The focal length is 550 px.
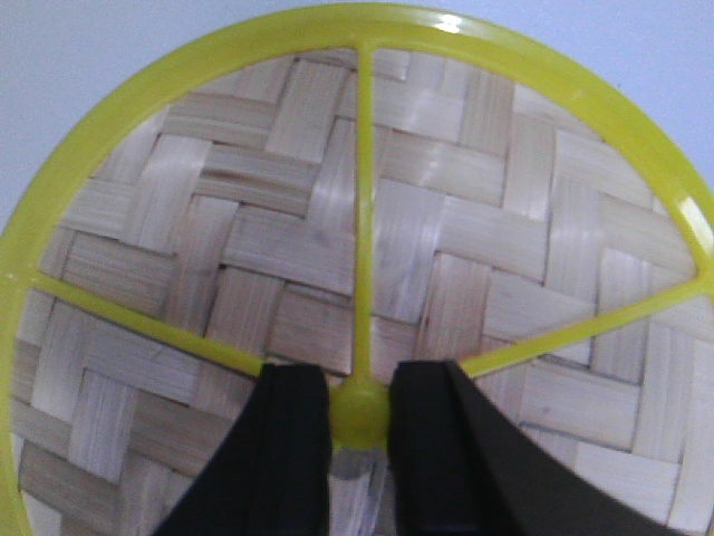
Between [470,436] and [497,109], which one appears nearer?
[470,436]

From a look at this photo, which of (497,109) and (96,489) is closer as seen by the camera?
(96,489)

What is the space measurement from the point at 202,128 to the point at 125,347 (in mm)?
59

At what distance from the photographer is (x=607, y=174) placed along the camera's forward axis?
0.147 meters

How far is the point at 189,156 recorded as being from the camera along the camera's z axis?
0.473 ft

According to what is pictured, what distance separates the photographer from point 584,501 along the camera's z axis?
71 millimetres

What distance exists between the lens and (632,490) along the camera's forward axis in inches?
4.87

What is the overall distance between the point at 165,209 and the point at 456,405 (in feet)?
0.284

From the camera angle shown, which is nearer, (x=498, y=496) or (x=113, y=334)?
(x=498, y=496)

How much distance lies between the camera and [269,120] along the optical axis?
5.74 inches

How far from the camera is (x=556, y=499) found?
0.236 feet

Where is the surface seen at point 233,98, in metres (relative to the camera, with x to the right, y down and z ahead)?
(-0.032, -0.042, 0.150)

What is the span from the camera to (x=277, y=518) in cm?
7.5

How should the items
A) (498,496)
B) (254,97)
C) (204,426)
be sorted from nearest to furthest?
(498,496)
(204,426)
(254,97)

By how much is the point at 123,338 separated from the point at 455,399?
8.0cm

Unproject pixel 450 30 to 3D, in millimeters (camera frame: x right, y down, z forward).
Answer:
(27, -62, 153)

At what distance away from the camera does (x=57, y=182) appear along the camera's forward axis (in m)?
0.143

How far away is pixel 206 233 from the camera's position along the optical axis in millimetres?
136

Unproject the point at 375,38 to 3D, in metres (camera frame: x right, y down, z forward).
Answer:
(0.006, -0.059, 0.152)

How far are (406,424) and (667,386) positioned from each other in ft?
0.240

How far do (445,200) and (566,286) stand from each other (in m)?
0.036

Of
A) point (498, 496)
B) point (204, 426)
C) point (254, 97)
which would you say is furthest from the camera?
point (254, 97)

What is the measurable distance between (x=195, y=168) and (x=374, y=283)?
5.5 cm
